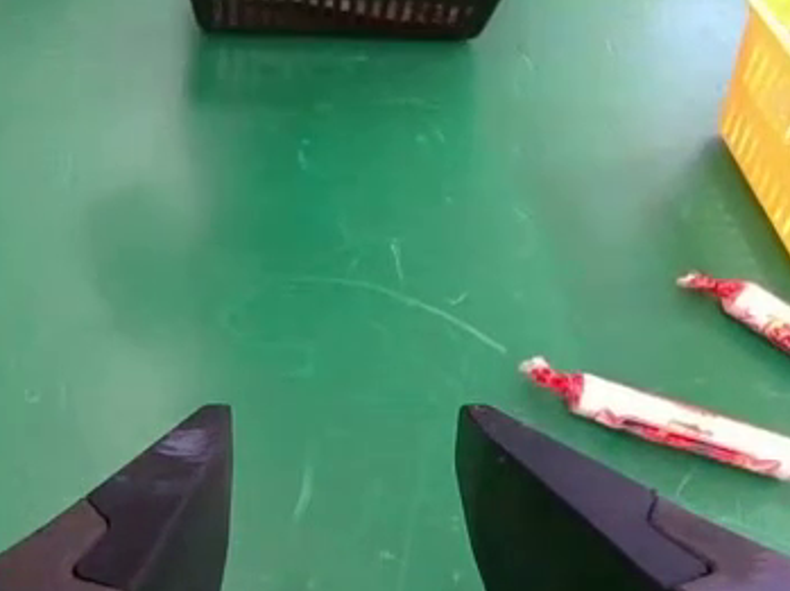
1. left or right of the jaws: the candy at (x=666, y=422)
right
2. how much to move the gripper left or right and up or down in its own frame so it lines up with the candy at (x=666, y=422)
right by 9.6 cm; down by 4.4 cm
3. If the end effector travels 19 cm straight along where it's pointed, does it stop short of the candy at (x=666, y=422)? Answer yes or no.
no
